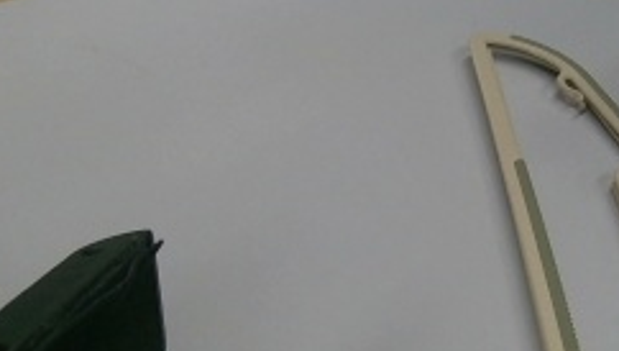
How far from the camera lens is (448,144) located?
30.0 cm

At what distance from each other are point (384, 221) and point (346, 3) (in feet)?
0.756

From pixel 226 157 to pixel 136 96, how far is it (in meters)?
0.078

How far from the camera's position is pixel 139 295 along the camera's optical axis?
0.088 meters

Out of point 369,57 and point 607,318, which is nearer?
point 607,318

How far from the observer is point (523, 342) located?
0.204 metres

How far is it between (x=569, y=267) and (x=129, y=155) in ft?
0.714

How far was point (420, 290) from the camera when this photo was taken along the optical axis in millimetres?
224

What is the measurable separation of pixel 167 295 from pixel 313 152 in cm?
11.0

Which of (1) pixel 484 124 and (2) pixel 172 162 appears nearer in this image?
(2) pixel 172 162

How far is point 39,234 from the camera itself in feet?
0.807

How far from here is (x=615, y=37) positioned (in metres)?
0.404

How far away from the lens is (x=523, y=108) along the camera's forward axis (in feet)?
1.077

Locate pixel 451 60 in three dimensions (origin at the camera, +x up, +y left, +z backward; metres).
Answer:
(0.076, -0.095, -0.370)

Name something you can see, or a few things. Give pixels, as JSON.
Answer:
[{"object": "hanger", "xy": [548, 288]}]

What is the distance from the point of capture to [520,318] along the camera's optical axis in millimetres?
213

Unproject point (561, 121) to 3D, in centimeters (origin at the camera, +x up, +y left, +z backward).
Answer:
(3.2, -14.8, -31.9)

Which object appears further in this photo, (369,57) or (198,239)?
(369,57)
